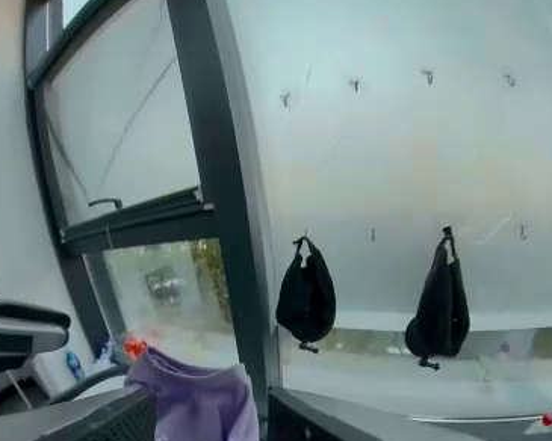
Prompt: Going by depth from the camera, is the spot at pixel x=220, y=331 the nearer one relative to the spot at pixel x=415, y=263? Yes or no?
Response: No.

Prompt: what is distance between the spot at pixel x=188, y=139 and the spot at pixel x=195, y=360
Measure in millimetres.
Response: 734 mm.

Prompt: The spot at pixel x=253, y=168 vs the spot at pixel x=195, y=360: is the first one farther from the camera? Yes or no?
Response: No.

Prompt: i need the depth for the spot at pixel x=188, y=139
Measure in millimetres.
Response: 536 mm.

Prompt: how far away is the spot at pixel x=344, y=323 from the spot at pixel x=253, y=168
Measure in millimetres.
Response: 421 mm.

Prompt: is the spot at pixel x=276, y=375 closer than 1000 mm to the camera
Yes or no?
Response: Yes.

Prompt: Could you estimate how far the spot at pixel x=344, y=323 is from the camera in millimetres?
Response: 540 mm.

Prompt: Say how far the spot at pixel x=276, y=375 is from the spot at pixel x=220, y=331. Measure in millimetres.
Response: 216 mm.

